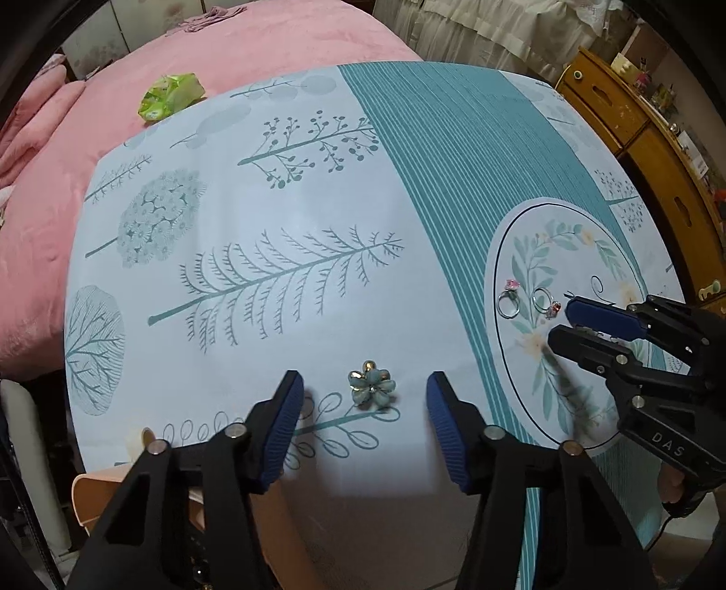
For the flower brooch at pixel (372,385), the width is 2.2cm.
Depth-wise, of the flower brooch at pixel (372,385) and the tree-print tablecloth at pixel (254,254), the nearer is the flower brooch.
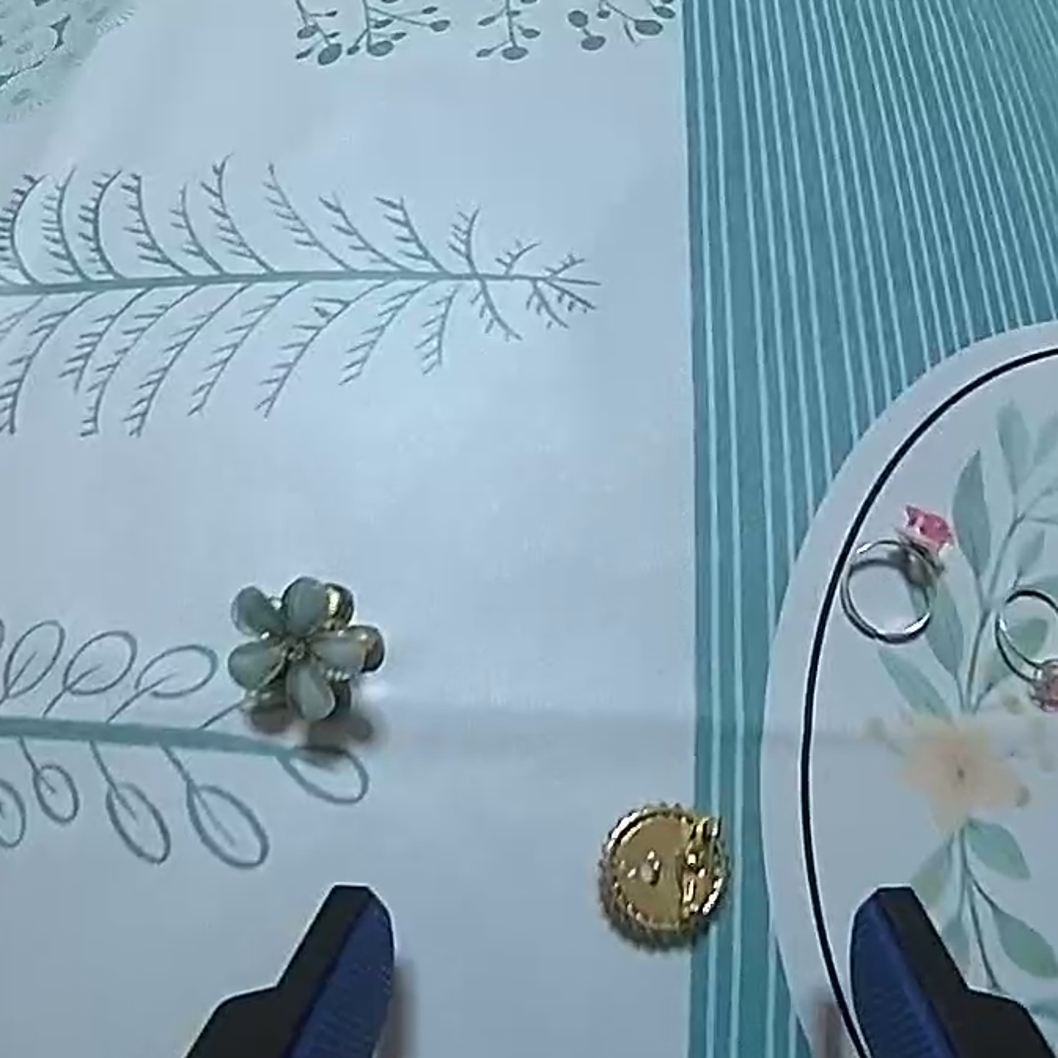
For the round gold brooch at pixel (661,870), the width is 2.0cm.
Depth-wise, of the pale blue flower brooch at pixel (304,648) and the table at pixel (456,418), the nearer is the pale blue flower brooch.
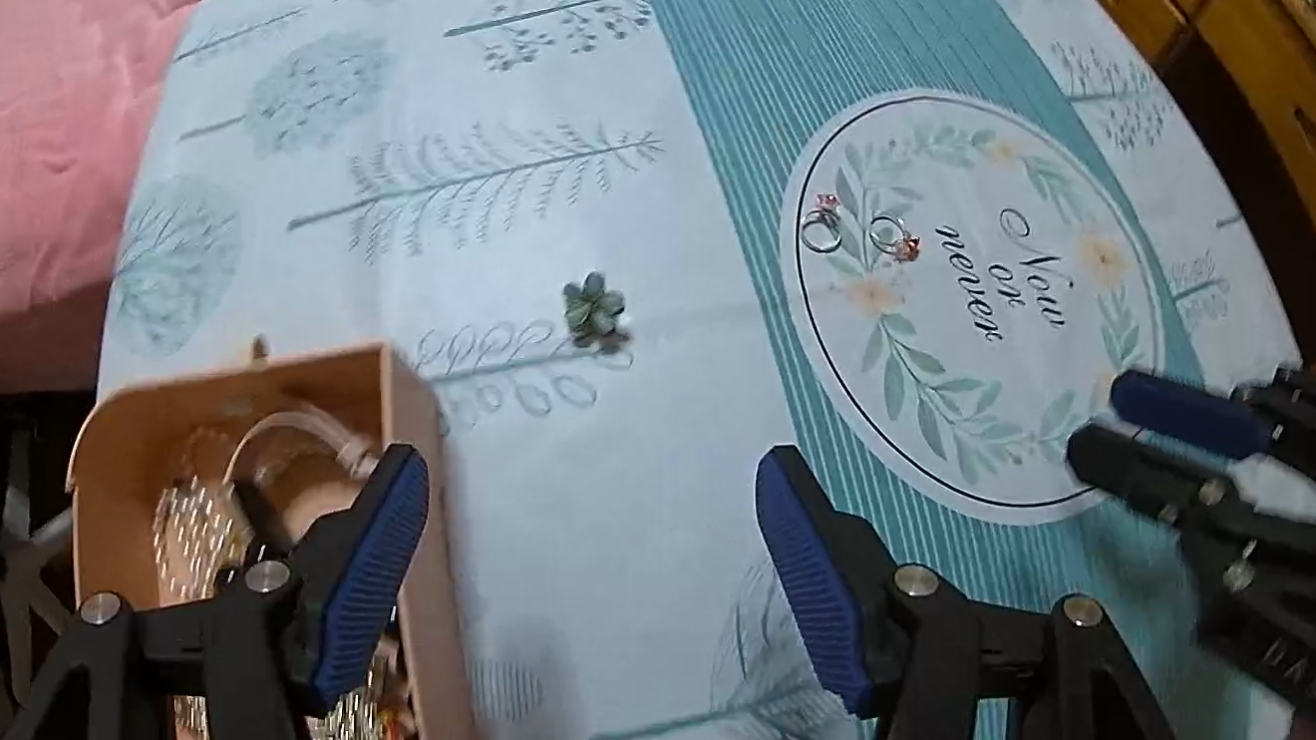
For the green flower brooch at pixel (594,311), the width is 2.1cm.
